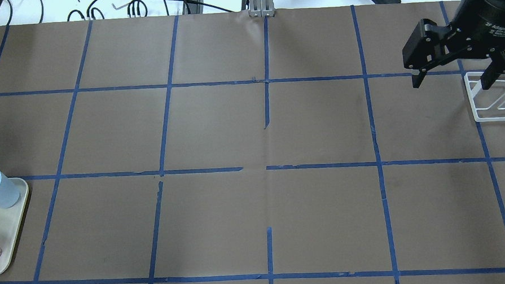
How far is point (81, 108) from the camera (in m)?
0.984
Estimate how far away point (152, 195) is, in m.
0.870
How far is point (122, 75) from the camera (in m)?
1.016
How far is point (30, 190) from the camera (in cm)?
88.9
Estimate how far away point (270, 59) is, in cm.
100.7
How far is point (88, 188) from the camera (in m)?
0.888
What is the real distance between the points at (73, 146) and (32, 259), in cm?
27.1
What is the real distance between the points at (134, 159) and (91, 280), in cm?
27.9
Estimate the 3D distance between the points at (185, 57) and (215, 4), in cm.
28.1
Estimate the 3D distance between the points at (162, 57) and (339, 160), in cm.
53.7
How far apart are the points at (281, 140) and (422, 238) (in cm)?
36.7
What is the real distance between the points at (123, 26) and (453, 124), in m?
0.891
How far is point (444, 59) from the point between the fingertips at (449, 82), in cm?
7.9
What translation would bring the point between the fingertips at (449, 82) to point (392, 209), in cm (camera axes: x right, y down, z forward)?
1.8, 19.9, 28.8
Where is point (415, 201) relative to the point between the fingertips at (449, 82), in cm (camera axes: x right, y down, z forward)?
6.9, 18.3, 29.3
